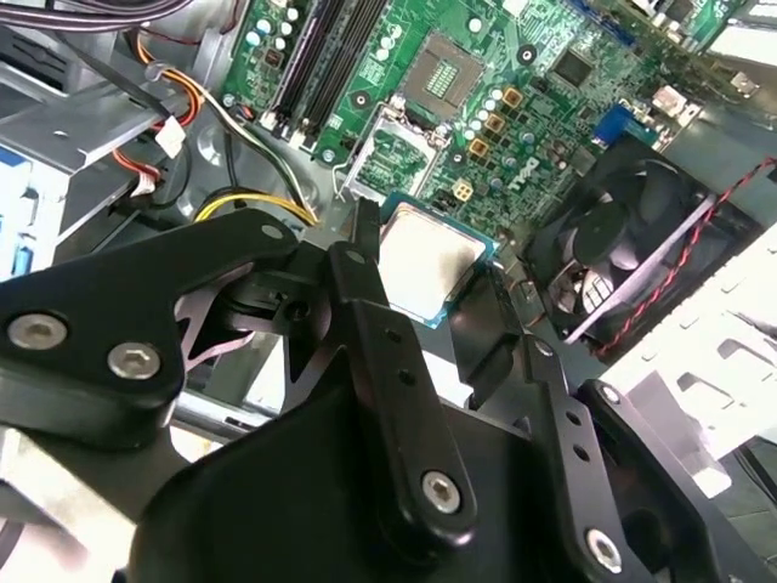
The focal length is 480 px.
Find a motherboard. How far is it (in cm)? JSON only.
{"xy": [474, 108], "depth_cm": 30.9}
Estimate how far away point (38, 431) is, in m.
0.06
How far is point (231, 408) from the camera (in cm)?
25.1
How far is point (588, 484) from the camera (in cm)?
7.8
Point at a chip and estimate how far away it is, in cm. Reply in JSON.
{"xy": [443, 75], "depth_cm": 29.7}
